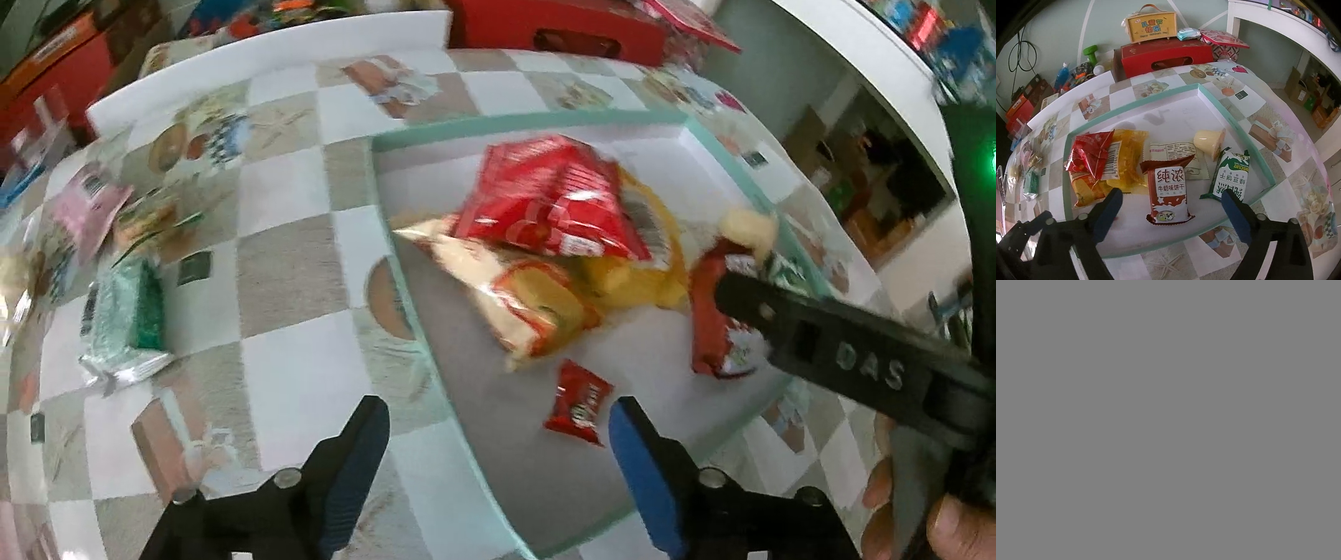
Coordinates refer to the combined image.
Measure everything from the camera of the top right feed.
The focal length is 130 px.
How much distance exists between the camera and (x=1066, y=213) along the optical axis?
0.453ft

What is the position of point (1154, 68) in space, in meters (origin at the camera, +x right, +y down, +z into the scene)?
(-0.056, -0.285, 0.386)

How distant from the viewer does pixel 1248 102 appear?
8.88 inches

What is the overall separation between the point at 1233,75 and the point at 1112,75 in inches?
13.71

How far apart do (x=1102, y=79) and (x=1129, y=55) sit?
12.8cm

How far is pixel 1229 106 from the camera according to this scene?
0.237 metres

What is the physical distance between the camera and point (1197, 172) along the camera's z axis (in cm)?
17.2

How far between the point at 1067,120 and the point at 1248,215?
0.401 m

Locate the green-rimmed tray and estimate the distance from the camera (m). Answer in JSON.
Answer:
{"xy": [1250, 146], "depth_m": 0.169}

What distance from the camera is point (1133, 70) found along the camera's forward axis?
366mm

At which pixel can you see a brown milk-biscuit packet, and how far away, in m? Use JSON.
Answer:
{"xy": [1168, 192], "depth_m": 0.137}

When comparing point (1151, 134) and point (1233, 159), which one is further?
point (1151, 134)

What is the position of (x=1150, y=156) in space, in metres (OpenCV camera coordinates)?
(-0.027, 0.006, 0.178)

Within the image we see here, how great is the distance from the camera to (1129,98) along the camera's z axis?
276mm

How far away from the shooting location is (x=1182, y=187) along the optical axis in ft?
0.453

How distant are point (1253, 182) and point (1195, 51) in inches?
18.15

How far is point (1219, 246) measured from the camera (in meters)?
0.132

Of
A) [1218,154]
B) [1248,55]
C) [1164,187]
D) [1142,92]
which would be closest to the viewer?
[1164,187]

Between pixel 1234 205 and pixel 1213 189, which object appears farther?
pixel 1213 189
